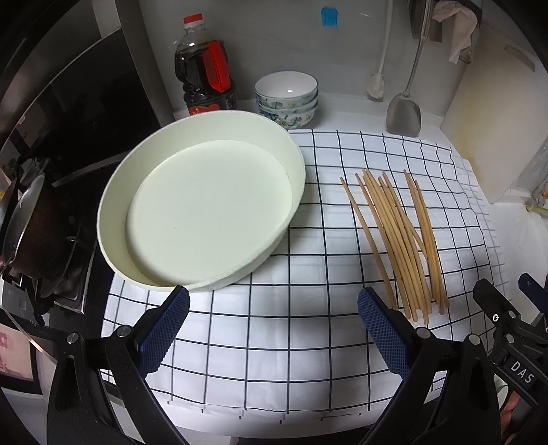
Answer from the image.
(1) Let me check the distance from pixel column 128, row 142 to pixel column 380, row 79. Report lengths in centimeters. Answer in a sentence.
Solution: It comes to 57.4 cm.
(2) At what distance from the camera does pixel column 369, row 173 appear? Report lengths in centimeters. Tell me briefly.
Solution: Depth: 31.5 cm.
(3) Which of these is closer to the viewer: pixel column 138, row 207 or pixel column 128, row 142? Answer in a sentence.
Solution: Pretty sure it's pixel column 138, row 207.
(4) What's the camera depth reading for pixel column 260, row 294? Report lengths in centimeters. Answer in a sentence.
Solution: Pixel column 260, row 294 sits about 23.6 cm away.
